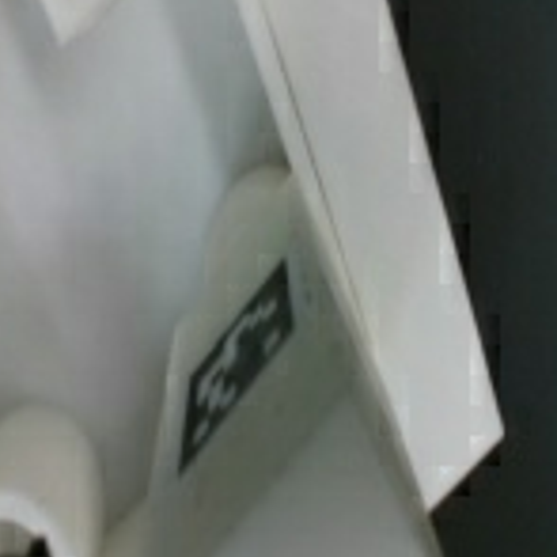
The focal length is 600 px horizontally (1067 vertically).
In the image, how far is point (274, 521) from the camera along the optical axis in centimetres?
6.4

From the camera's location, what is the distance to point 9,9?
0.447 feet

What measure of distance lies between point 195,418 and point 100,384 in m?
0.07

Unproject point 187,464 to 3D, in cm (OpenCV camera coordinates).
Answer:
(-1.3, 1.4, 8.2)

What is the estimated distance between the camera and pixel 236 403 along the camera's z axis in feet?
0.27

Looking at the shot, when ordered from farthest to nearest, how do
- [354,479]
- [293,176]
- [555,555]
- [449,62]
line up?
[555,555] → [449,62] → [293,176] → [354,479]

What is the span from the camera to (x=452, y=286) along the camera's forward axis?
12.7 cm

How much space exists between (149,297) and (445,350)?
2.82 inches

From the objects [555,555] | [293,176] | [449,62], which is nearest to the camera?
[293,176]

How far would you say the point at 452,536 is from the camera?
17.0 centimetres

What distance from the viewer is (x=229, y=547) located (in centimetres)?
6.3

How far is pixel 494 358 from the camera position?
0.531 feet

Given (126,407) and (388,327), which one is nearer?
(388,327)

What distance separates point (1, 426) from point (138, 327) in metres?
0.04

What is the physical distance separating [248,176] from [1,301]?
0.209 feet

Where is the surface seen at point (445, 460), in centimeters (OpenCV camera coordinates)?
(3.7, 2.3, 13.5)

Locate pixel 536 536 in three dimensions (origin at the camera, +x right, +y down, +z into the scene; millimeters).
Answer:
(73, 41, 172)

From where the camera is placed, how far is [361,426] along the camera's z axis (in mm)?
63

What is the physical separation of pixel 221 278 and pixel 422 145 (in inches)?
1.70

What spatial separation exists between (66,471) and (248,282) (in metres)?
0.06

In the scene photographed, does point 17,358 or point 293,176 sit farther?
point 17,358

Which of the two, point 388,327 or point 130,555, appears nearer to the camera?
point 388,327

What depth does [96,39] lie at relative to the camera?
139 millimetres
